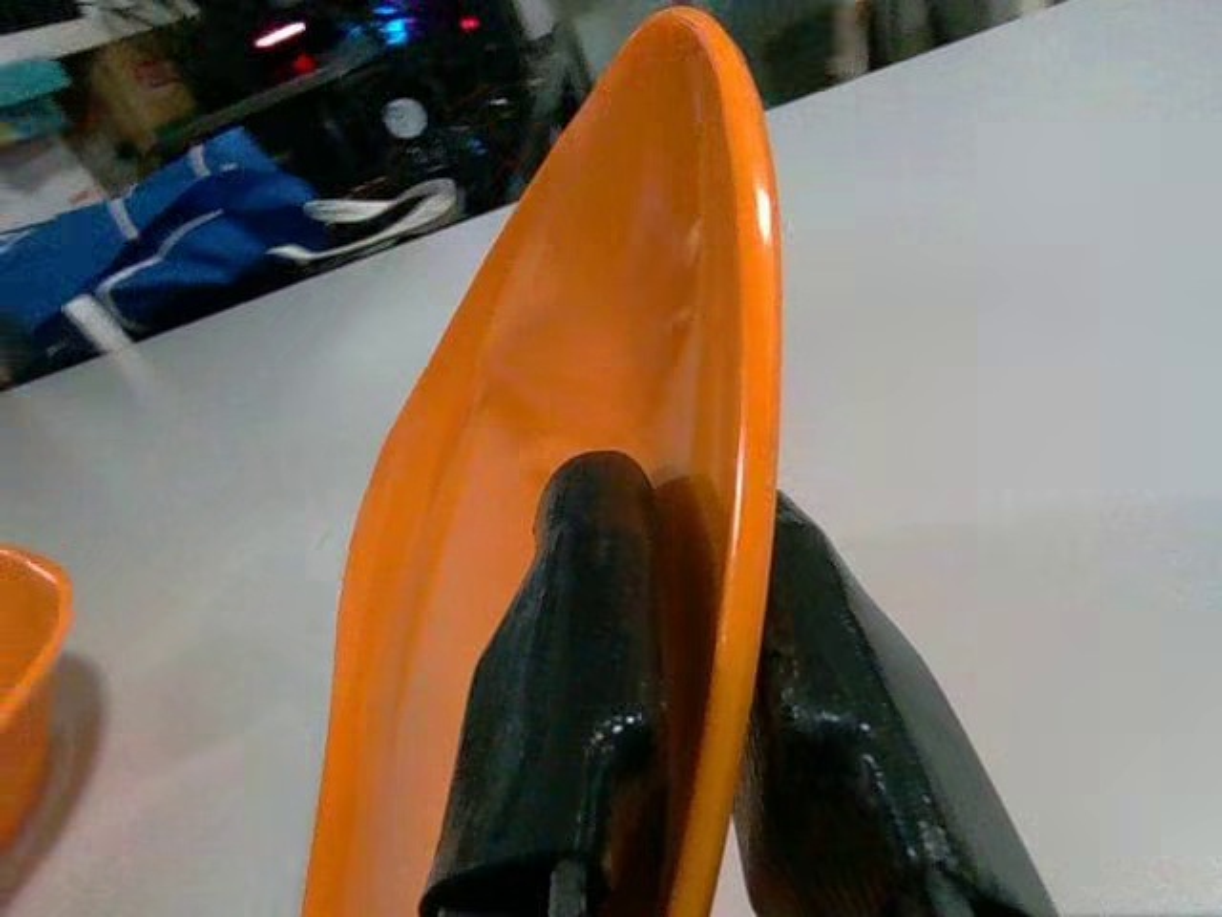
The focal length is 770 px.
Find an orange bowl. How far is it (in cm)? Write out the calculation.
Pixel: (35, 593)
Edges: (36, 556), (36, 801)
Size in the image = 801 - 556 = 245 px
Real size: about 9.6 cm
Depth = focal length * real size / size in the image = 770 * 9.6 / 245 = 30.2 cm
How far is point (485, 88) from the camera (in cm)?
101.5
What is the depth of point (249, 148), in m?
0.777
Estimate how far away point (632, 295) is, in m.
0.126
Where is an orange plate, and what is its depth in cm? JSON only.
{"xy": [617, 323], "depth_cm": 13.1}
